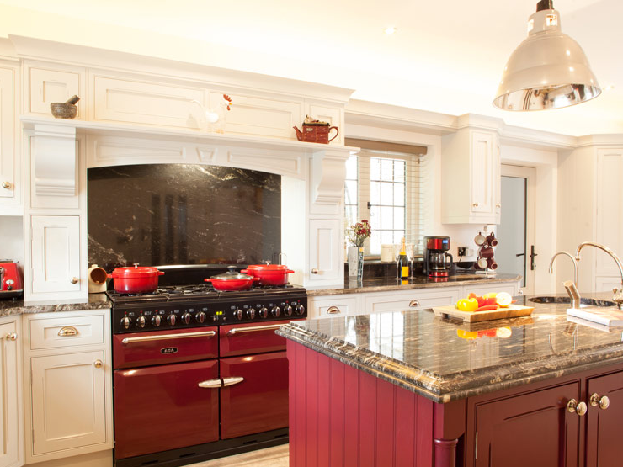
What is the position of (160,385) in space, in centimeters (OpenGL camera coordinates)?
(-87, -88, -273)

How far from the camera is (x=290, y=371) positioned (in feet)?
6.34

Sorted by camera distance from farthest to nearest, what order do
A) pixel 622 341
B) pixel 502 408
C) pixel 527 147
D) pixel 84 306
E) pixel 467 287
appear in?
pixel 527 147
pixel 467 287
pixel 84 306
pixel 622 341
pixel 502 408

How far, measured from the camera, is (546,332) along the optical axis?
5.62 feet

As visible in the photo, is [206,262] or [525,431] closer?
[525,431]

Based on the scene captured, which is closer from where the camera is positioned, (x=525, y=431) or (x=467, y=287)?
(x=525, y=431)

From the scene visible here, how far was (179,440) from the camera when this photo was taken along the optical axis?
2783 mm

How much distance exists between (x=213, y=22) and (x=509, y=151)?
3.48 meters

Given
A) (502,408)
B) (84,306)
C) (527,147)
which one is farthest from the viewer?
(527,147)

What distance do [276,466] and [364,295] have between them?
4.20ft

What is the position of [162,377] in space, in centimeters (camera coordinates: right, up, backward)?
(-86, -83, -273)

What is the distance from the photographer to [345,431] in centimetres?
157

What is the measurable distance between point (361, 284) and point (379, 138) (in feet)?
4.76

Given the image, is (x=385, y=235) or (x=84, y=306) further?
(x=385, y=235)

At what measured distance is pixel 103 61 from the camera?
2.86 meters

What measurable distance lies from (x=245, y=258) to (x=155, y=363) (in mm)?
1133

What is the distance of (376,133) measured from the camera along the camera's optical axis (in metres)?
4.36

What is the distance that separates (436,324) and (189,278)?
205 cm

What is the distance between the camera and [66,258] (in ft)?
9.14

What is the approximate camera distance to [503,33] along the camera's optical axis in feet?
11.6

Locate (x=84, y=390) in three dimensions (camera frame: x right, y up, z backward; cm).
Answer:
(-126, -87, -263)

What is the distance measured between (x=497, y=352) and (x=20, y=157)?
2700mm

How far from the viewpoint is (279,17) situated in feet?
10.7
